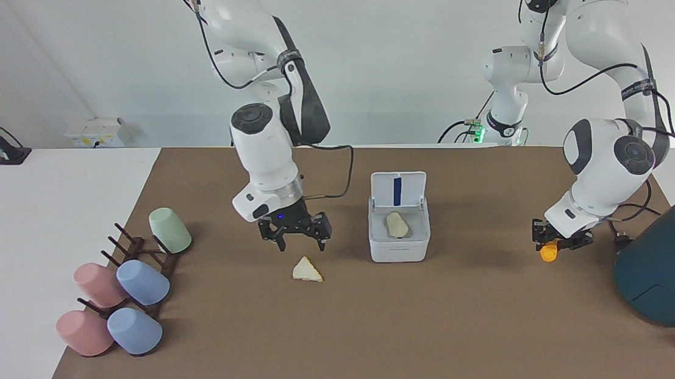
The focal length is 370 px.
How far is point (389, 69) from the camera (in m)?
1.718
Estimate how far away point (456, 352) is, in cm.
85.8
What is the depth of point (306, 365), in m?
0.835
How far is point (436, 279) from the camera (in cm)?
96.5
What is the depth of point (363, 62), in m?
1.685
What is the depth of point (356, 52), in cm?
164.3
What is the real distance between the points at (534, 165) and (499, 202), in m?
0.208
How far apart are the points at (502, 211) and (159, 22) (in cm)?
151.9
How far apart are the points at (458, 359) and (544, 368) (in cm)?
19.4
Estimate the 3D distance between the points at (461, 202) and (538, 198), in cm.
23.4
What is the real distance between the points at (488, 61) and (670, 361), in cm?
91.6
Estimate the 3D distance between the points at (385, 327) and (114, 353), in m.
0.611
